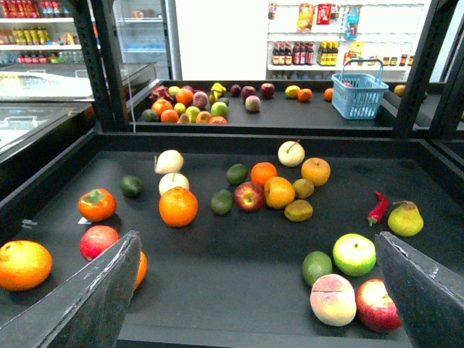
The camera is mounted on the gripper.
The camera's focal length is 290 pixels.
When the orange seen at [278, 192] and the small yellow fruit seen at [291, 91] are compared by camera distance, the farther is the small yellow fruit.
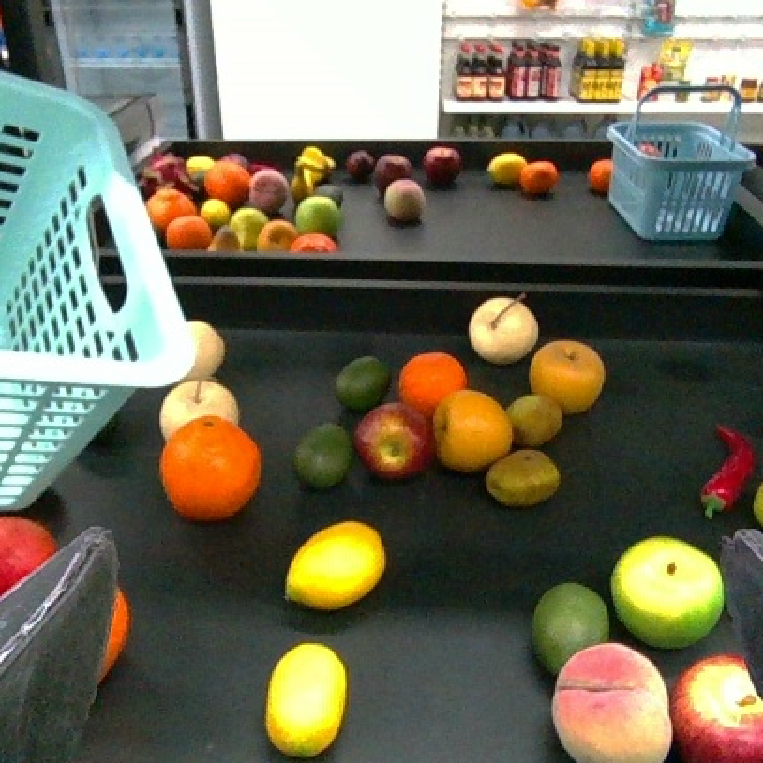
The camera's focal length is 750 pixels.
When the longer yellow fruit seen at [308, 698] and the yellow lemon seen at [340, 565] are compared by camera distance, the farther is the yellow lemon.
